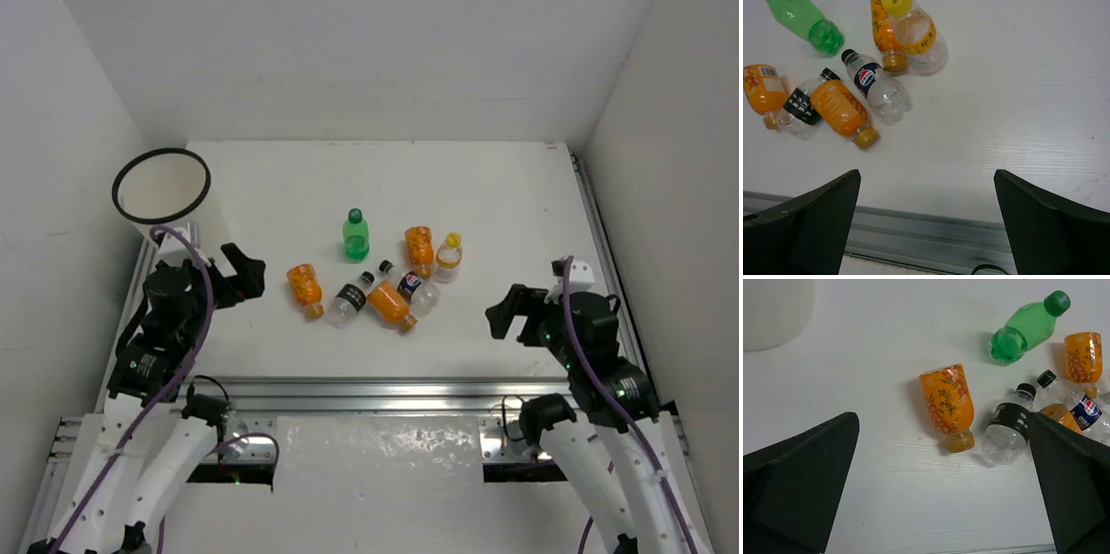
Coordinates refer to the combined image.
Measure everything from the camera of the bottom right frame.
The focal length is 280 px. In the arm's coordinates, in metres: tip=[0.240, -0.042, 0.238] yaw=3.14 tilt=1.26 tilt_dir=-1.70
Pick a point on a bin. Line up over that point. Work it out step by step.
Bin: at (763, 282)
Going straight down, the gripper lands at: (884, 461)
Offset right in the picture: about -0.137 m
Offset up in the picture: about 0.143 m
Picture right, in the arm's axes = (cos(yaw), sin(yaw)) = (cos(3.14), sin(3.14)) = (-1.000, 0.002)
Picture up, in the arm's axes = (-sin(yaw), cos(yaw)) = (-0.002, -1.000)
Move = offset right * picture right + offset up * picture up = -0.137 * (-1.000, 0.002) + 0.143 * (-0.002, -1.000) = (0.137, -0.143) m
Goal = tip + move = (0.240, -0.042) + (0.137, -0.143) = (0.377, -0.185) m
Distance to move = sqrt(0.137^2 + (-0.143)^2) = 0.198 m
Lined up already (within 0.02 m)? 0.198 >= 0.02, so no
